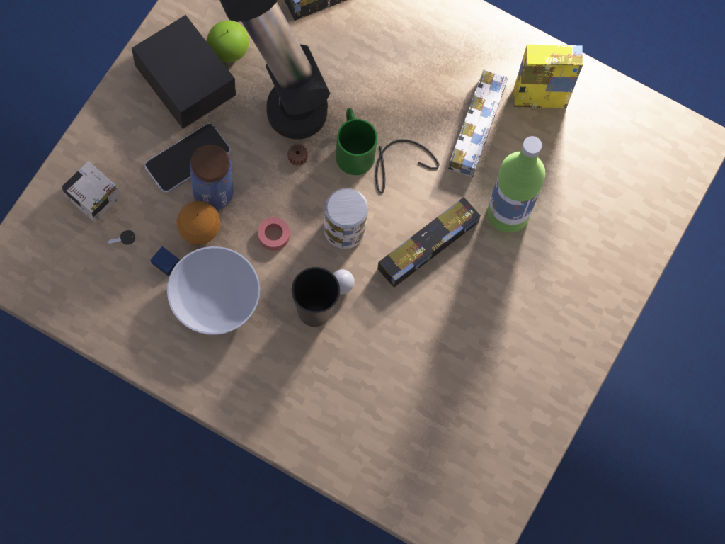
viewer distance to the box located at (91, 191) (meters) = 2.88
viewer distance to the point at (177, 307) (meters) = 2.84
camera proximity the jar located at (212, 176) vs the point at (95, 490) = jar located at (212, 176)
